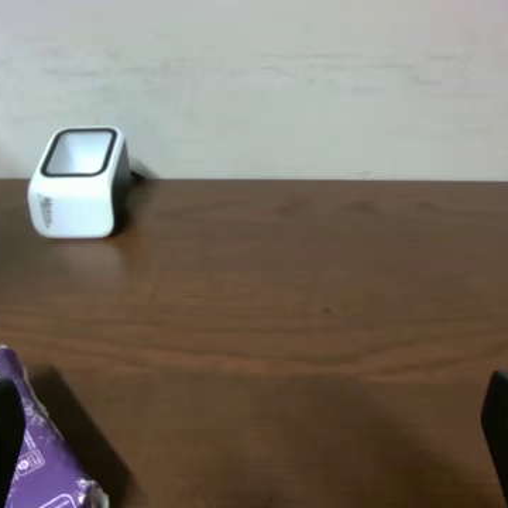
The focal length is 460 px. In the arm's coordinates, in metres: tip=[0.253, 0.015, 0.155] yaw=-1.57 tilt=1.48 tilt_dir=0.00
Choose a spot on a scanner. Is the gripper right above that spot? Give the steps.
Scanner: pixel (78, 185)
Where the gripper would land: below the image
Offset right in the image ≈ -0.174 m
Offset up in the image ≈ 0.365 m
Image right, in the arm's axes = (cos(yaw), sin(yaw)) = (cos(-1.57), sin(-1.57)) = (0.001, -1.000)
Image up, in the arm's axes = (-sin(yaw), cos(yaw)) = (1.000, 0.001)
Move = offset right × image right + offset up × image up = -0.174 × (0.001, -1.000) + 0.365 × (1.000, 0.001) = (0.365, 0.174) m
Goal = tip + move = (0.253, 0.015) + (0.365, 0.174) = (0.618, 0.189) m
Length of the move = √(0.365² + 0.174²) = 0.404 m
Lined up (within 0.02 m)? 0.404 ≥ 0.02, so no
